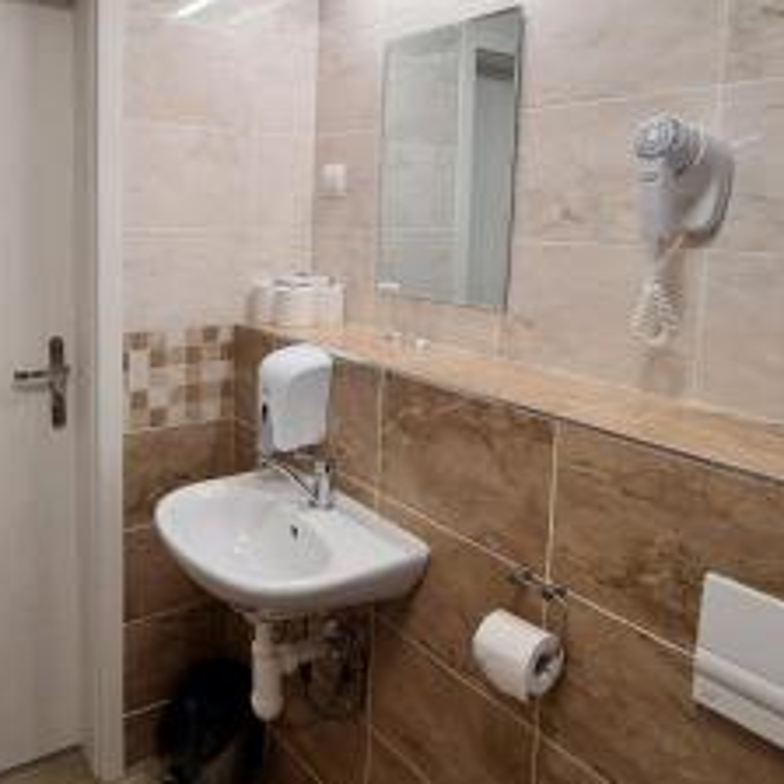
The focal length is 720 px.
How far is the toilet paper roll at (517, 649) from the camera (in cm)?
114.5
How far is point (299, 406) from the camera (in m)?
1.606
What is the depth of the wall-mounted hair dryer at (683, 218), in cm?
120.0
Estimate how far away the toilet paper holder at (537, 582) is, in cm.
118.3
